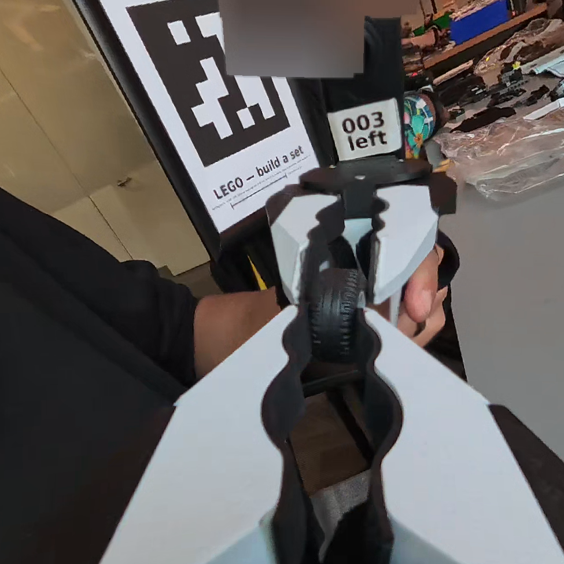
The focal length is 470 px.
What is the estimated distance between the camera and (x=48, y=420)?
0.958 feet

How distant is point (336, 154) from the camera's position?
0.976ft

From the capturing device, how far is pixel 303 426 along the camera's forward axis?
1.58 meters

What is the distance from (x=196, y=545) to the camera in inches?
2.53

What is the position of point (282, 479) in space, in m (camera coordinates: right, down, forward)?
(0.001, 0.033, 0.074)

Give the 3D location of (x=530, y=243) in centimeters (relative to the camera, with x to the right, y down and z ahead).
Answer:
(22.0, -3.2, 39.5)

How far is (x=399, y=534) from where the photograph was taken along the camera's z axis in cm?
6.2

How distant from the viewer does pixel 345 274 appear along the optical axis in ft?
0.47

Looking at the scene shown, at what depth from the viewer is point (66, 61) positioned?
332.3cm

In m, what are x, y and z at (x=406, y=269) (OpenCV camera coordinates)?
(0.047, -0.003, 0.169)

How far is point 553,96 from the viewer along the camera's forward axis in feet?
2.45

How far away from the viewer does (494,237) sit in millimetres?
438
